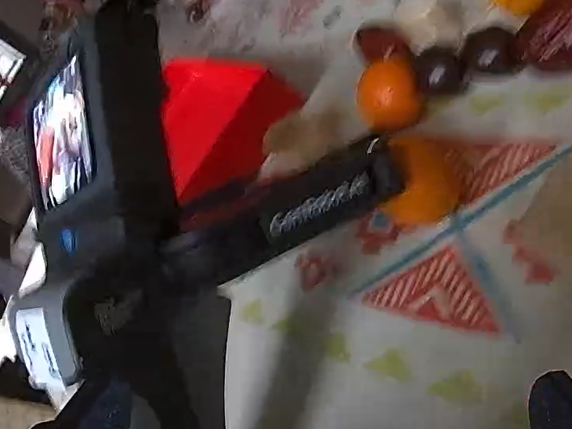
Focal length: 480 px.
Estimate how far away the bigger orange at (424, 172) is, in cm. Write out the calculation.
Physical size ≈ 3.2 cm
Edge pixels: (417, 225), (429, 140)
Size in pixels = √((429 - 417)² + (225 - 140)²) = 86 px
Depth = focal length × physical size / size in pixels = 480 × 3.2 / 86 = 17.9 cm
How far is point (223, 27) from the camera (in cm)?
50.8
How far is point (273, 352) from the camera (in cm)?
22.0
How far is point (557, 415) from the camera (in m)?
0.088
